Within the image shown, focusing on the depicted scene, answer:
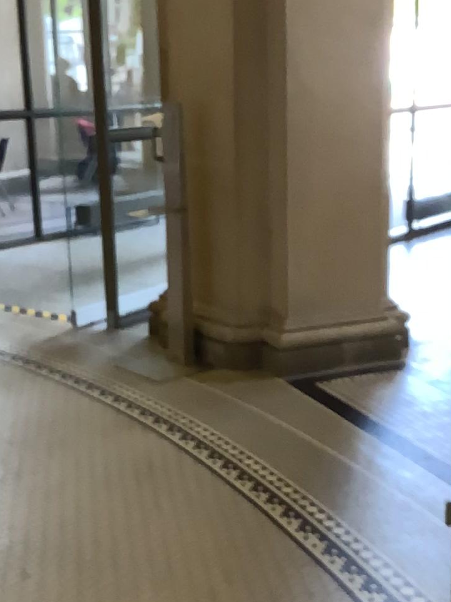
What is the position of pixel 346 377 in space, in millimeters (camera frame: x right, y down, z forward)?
(598, 374, 4940)

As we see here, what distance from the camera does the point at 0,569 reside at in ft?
10.3

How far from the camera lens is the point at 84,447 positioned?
4.18m

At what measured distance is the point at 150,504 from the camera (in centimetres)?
362

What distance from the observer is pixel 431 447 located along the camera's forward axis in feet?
13.3

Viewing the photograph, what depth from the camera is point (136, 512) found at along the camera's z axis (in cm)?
354

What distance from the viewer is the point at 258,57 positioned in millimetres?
4861

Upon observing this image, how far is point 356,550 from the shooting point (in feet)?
10.6

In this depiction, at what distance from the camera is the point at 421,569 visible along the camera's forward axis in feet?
10.1

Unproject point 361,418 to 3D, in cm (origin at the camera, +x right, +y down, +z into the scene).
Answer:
(60, 52, 442)

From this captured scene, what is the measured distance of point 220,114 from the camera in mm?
5006
